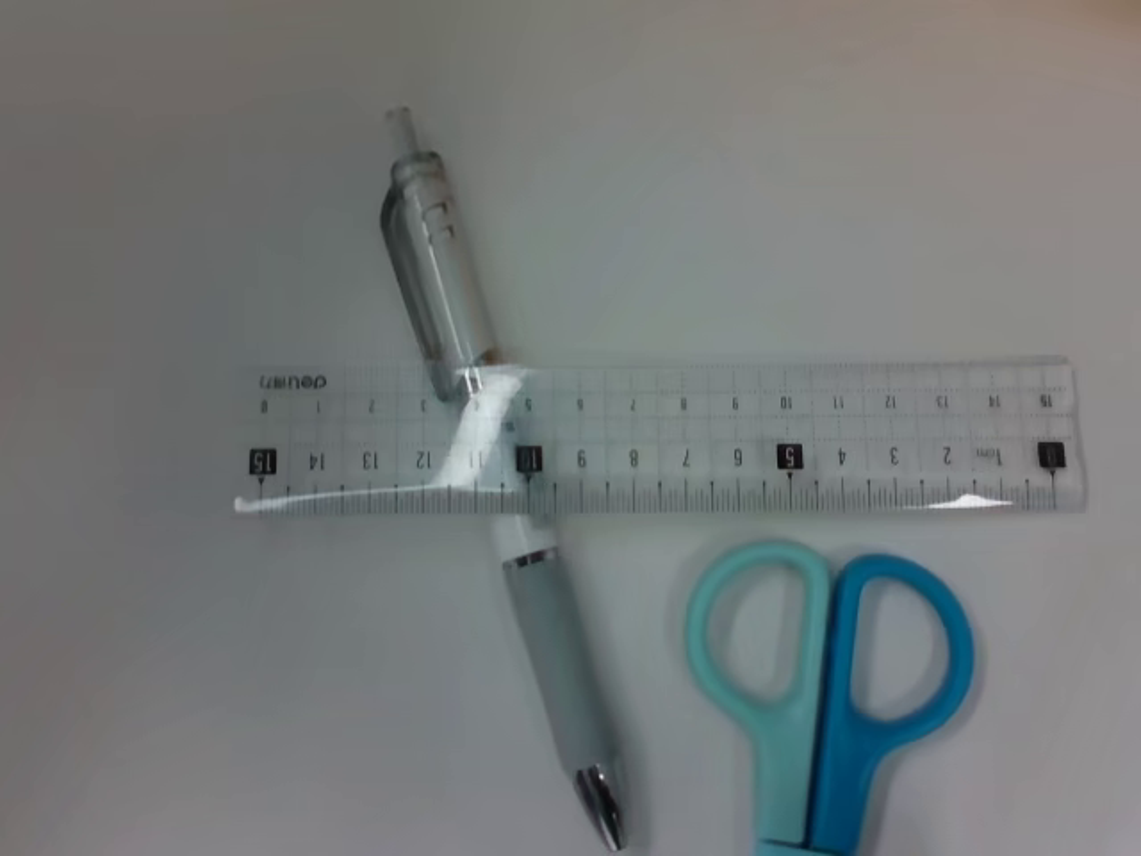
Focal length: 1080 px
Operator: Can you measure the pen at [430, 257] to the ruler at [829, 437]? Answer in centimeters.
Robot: 8.6 centimeters.
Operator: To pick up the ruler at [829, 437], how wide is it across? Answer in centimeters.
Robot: 2.9 centimeters.
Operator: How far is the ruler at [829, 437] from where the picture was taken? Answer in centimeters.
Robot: 21.1 centimeters.
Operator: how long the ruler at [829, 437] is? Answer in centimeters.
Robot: 16.4 centimeters.
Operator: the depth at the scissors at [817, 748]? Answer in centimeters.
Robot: 20.1 centimeters.
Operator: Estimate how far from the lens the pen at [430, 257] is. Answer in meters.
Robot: 0.214 meters.
